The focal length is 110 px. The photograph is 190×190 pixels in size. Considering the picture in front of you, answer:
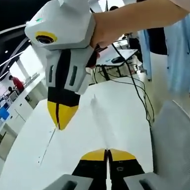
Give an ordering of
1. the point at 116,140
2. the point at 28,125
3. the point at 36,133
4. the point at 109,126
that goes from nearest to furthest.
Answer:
the point at 116,140 → the point at 109,126 → the point at 36,133 → the point at 28,125

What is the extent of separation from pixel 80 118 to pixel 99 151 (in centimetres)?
54.0

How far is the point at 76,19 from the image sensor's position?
0.089 metres

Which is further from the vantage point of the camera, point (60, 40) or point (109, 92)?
point (109, 92)

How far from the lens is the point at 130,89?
2.085ft

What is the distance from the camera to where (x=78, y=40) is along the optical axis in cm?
10.8

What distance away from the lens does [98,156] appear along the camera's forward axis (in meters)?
0.087

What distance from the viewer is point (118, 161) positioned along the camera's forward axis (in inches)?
3.02

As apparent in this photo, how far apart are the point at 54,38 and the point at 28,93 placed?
9.330 feet

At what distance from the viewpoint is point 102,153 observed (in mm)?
95

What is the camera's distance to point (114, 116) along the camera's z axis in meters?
0.522

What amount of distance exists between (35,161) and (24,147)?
260 millimetres

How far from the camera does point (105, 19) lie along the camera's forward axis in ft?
0.436

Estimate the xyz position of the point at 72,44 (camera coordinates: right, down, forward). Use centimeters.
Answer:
(-2.9, -6.3, 11.8)

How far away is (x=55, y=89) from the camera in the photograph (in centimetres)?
14.8

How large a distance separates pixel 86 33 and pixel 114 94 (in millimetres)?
583

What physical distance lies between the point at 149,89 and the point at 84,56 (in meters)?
1.842

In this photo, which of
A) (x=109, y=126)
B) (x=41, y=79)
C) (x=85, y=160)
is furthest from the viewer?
(x=41, y=79)

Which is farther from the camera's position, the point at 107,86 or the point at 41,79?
the point at 41,79

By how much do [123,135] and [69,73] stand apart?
0.373 meters

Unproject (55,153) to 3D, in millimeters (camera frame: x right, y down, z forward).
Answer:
(-228, 313, 481)

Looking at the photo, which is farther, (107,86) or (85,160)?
(107,86)

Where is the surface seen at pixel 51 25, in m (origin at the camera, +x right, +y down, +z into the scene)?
(-0.045, -0.069, 0.081)
